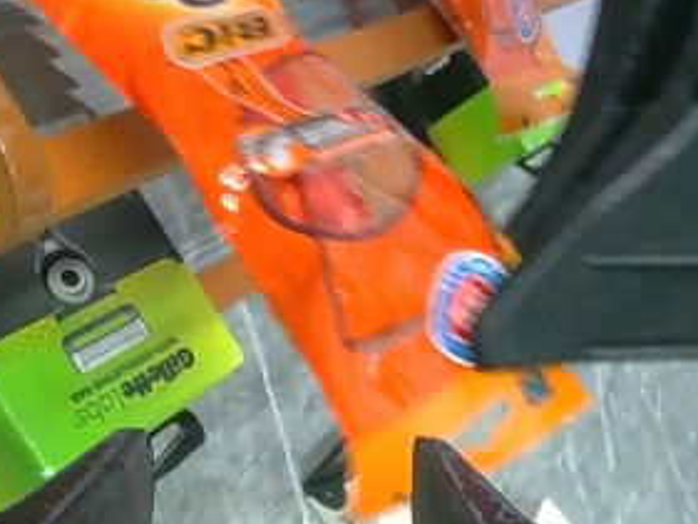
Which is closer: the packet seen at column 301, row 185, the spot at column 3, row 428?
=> packet seen at column 301, row 185
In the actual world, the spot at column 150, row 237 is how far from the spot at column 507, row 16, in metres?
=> 0.165
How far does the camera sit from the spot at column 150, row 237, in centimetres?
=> 36.5
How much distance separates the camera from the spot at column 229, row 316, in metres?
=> 0.477
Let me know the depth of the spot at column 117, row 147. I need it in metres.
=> 0.266
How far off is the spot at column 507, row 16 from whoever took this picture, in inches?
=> 15.5
